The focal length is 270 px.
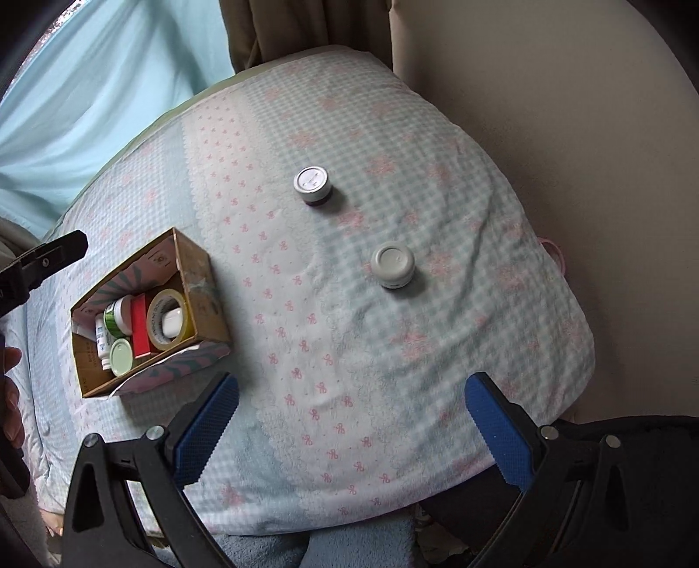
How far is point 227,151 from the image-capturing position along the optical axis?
437 mm

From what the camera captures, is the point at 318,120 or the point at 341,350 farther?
the point at 318,120

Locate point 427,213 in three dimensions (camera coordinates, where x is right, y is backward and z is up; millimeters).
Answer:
(116, -375, 127)

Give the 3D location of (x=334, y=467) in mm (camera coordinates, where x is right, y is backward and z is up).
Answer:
(-20, -305, -224)

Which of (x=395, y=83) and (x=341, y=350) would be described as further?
(x=395, y=83)

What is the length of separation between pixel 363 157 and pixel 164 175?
17.40 inches

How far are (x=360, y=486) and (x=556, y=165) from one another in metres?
0.650

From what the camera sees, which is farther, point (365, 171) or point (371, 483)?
point (365, 171)

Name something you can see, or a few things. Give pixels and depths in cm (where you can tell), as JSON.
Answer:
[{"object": "pale green lid", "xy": [121, 357]}, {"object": "small white jar", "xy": [392, 265], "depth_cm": 32.1}, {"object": "white earbud case", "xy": [171, 319], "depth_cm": 35.7}, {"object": "bed", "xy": [436, 372], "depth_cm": 32.0}, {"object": "green-labelled jar", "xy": [116, 317]}, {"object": "white bottle", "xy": [101, 339]}]

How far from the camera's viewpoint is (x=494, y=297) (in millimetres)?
336

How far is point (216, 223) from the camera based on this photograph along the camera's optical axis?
406 mm

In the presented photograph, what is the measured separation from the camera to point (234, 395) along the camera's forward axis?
0.110 metres

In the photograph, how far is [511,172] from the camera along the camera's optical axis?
1.619 ft

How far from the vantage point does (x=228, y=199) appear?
0.412 metres

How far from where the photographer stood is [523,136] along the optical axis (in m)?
0.400

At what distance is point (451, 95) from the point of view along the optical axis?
52.2 centimetres

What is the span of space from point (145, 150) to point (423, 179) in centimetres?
70.3

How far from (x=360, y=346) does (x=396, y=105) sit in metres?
0.470
